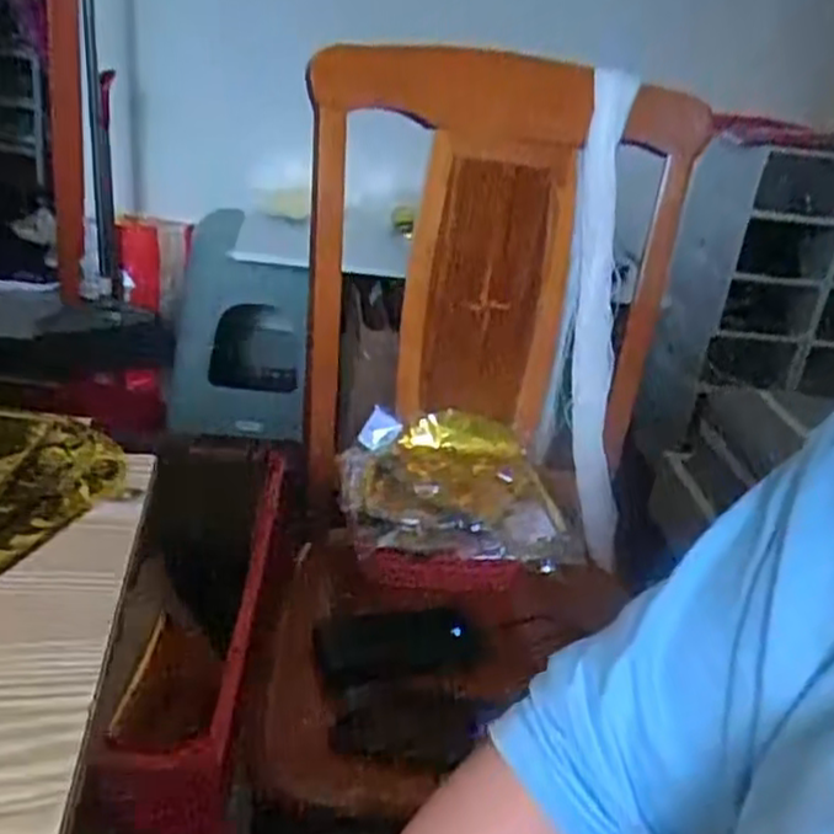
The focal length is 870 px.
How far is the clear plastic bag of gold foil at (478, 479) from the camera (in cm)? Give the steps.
Opposite edges: (341, 509), (580, 534)
Actual size ≈ 27.1 cm
Apparent size = sqrt((580 - 341)^2 + (534 - 509)^2) = 240 px
Depth = focal length * actual size / apparent size = 870 * 27.1 / 240 = 98.2 cm
